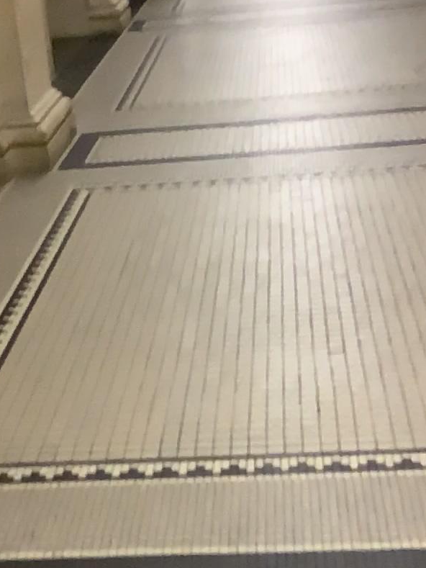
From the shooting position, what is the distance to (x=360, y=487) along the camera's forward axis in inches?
101

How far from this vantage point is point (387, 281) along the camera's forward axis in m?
3.78

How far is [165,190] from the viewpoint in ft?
16.4

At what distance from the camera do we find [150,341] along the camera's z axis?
3457 mm

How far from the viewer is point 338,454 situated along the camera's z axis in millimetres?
2723

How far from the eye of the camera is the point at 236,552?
2356mm

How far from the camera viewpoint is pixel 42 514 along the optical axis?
2550mm

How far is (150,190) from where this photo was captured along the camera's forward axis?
16.5 feet

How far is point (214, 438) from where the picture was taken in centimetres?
284
